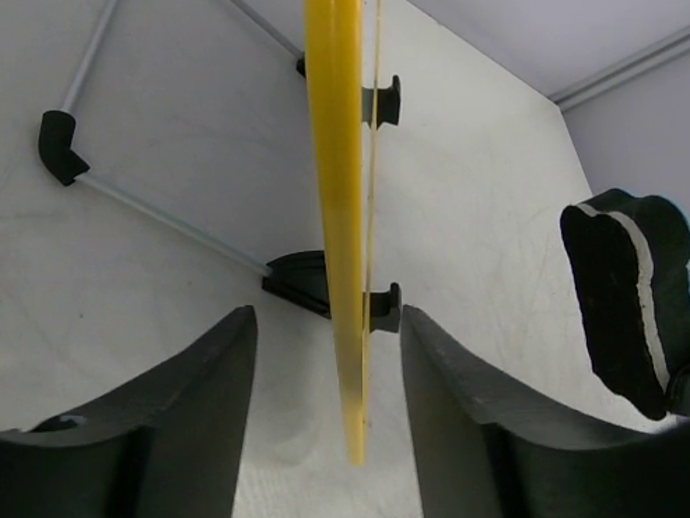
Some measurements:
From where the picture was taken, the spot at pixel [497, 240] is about 19.1 in away.
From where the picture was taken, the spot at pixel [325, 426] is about 9.7 in away.
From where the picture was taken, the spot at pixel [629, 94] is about 34.1 in away.
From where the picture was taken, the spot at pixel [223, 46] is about 11.1 in away.
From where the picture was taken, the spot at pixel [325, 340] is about 10.5 in away.
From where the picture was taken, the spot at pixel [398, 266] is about 13.4 in away.
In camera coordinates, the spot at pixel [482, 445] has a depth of 2.8 in.
